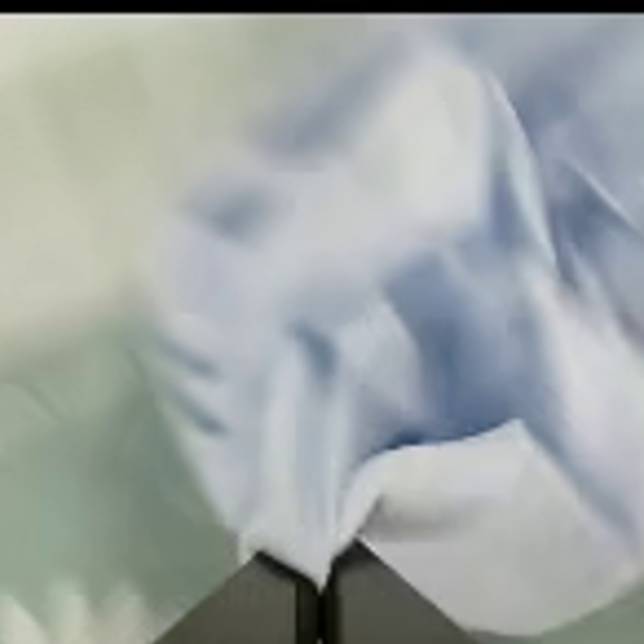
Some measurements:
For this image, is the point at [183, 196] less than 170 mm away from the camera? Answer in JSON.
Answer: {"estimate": false}
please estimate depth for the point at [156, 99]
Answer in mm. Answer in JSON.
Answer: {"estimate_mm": 370}
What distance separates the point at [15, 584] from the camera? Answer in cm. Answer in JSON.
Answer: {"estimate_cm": 37.2}
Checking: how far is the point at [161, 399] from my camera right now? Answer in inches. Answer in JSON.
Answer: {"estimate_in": 15.0}
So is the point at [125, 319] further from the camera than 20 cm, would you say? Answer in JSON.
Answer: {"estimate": true}
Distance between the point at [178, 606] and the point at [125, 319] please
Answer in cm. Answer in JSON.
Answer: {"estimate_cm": 10.7}
